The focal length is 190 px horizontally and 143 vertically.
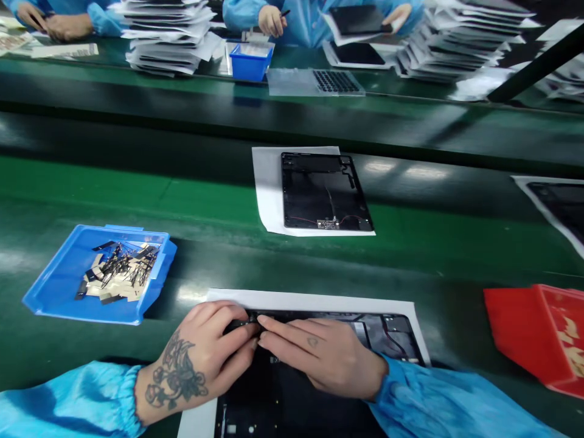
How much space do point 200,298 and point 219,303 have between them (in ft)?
0.17

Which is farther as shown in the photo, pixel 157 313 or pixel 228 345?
pixel 157 313

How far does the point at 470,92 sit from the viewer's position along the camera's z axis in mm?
749

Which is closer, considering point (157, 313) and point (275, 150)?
point (157, 313)

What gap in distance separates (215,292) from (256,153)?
0.37 metres

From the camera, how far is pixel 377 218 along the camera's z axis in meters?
0.40

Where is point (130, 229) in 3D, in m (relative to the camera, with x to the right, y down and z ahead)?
(-0.207, 0.019, 0.207)

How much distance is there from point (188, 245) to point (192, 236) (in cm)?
2.1

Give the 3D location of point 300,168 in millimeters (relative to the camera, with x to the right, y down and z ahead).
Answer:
(14, -144, 428)

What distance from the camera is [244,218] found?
32.6cm

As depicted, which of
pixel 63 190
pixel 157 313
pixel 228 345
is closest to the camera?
pixel 228 345

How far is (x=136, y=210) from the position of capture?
285mm

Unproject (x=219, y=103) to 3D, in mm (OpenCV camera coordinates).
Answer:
(-244, -521, 608)

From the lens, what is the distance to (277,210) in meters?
0.35

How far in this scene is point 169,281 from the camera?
0.811 feet

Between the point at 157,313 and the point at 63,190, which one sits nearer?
the point at 157,313

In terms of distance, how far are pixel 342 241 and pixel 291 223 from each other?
0.09 m

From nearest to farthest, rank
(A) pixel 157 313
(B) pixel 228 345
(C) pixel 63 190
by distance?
(B) pixel 228 345
(A) pixel 157 313
(C) pixel 63 190

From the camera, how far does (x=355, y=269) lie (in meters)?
0.33

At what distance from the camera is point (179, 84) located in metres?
0.54

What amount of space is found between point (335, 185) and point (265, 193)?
0.485 ft

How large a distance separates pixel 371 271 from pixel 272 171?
0.29 meters

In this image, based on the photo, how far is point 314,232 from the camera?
0.35 m
